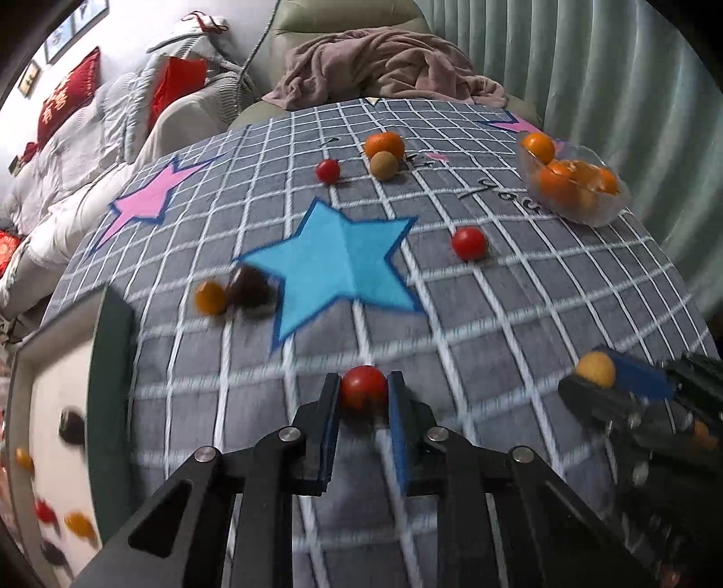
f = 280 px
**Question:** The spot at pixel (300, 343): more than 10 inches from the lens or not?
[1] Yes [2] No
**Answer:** 2

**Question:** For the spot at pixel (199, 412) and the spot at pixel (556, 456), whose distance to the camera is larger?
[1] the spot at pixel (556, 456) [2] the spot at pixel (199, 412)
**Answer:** 2

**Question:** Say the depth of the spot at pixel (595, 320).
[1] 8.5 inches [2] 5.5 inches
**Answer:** 2

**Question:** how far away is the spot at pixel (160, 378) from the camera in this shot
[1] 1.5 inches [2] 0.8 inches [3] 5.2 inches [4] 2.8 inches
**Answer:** 3

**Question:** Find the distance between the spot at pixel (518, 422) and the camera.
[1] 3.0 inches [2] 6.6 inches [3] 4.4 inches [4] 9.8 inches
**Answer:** 3

